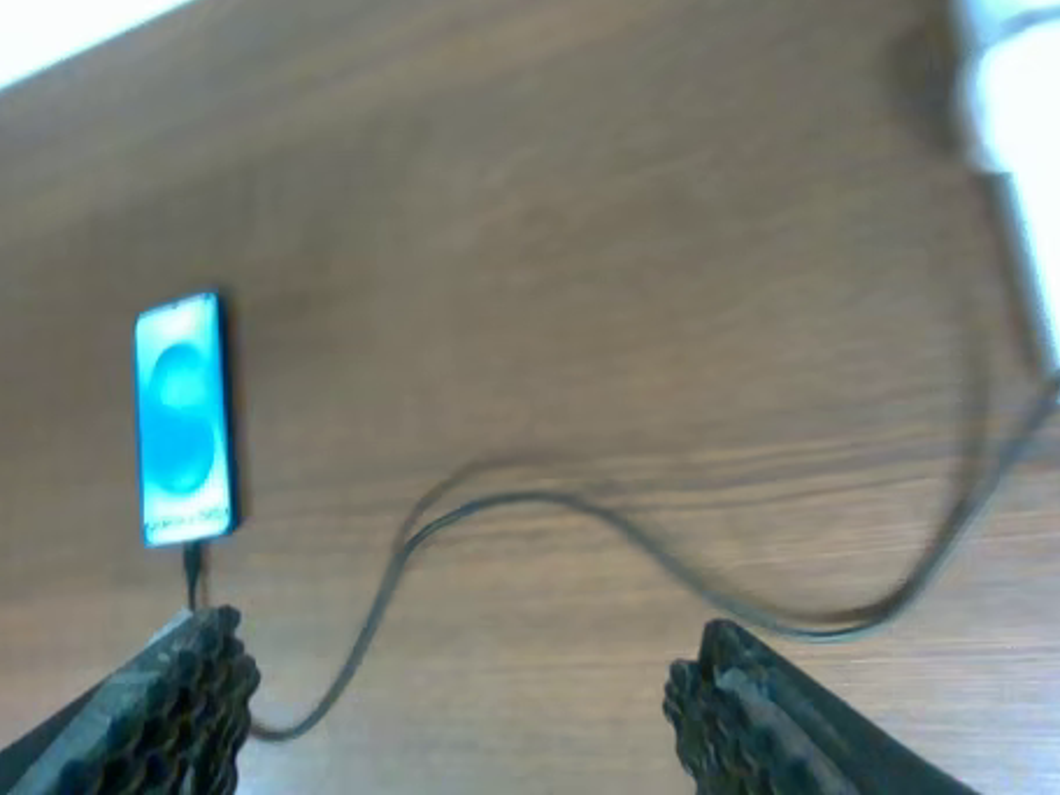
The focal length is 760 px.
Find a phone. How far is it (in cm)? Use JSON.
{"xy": [187, 456], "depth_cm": 48.5}
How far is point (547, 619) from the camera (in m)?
0.390
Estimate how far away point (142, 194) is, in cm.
55.5
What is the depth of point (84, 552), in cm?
51.8
